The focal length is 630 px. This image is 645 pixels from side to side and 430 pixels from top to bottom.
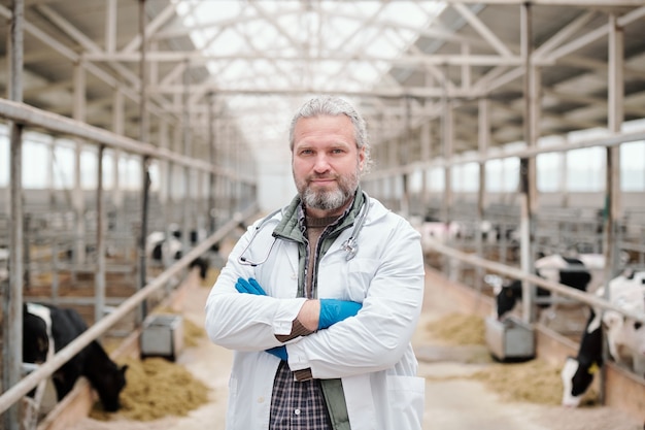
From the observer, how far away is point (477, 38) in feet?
33.8

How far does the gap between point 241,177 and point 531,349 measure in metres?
17.4

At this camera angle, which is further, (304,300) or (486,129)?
(486,129)

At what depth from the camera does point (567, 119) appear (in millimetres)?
15211

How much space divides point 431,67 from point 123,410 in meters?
7.82

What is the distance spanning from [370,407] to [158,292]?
7652 millimetres

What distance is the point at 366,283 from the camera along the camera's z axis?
72.4 inches

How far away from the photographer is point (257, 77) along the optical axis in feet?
56.8

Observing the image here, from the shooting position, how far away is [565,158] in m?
19.0

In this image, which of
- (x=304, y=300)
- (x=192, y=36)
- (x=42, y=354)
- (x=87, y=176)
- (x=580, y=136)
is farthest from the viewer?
(x=87, y=176)

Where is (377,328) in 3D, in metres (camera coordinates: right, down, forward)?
(0.15, 0.31, 1.72)

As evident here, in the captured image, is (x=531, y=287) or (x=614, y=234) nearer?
(x=614, y=234)

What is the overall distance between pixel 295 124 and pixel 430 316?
6813 millimetres

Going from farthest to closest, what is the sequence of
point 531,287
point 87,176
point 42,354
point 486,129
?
point 87,176
point 486,129
point 531,287
point 42,354

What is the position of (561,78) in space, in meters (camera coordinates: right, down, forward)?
(4.79, -2.73, 12.75)

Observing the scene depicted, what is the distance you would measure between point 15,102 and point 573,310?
7.22 meters

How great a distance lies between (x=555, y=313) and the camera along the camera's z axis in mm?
7758

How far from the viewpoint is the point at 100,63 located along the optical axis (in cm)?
1148

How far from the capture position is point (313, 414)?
177cm

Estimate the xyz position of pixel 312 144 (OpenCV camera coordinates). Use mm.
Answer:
(-29, -208, 1881)

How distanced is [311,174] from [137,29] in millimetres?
9222

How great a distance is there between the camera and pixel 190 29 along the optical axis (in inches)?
384

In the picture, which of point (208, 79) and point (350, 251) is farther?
point (208, 79)
